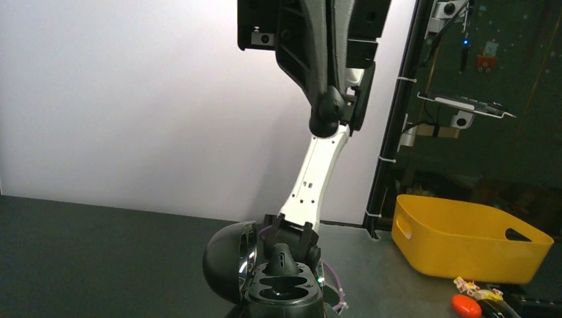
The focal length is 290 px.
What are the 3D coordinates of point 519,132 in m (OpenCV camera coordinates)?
(2.013, -0.249, 2.427)

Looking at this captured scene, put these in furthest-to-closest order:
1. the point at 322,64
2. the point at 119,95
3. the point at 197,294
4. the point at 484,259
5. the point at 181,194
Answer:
the point at 181,194 > the point at 119,95 > the point at 484,259 > the point at 197,294 > the point at 322,64

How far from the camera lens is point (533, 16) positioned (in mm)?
2202

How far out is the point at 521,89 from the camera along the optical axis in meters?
2.332

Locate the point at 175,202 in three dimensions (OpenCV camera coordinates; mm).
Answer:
(-281, 107, 750)

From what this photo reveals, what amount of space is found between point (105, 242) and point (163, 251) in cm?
12.1

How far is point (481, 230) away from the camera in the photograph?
761 mm

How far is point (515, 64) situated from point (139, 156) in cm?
282.0

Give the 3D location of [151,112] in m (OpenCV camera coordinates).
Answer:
(-0.316, -0.118, 0.688)

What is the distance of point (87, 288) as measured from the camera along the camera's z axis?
0.461 m

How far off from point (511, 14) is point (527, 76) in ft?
1.670

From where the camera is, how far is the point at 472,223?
0.766 m

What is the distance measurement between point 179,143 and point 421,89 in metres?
0.608

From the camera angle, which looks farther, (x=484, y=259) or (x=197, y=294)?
(x=484, y=259)

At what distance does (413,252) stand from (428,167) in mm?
2162

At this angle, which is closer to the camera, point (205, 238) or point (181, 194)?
point (205, 238)

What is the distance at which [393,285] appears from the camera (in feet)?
1.905

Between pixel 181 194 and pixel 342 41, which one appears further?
pixel 181 194

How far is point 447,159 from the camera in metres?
2.510

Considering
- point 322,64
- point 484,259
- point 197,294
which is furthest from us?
point 484,259

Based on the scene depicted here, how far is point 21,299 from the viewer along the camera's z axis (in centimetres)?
42.4

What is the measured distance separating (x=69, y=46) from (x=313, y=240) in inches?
26.85

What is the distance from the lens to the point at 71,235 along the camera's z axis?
585mm
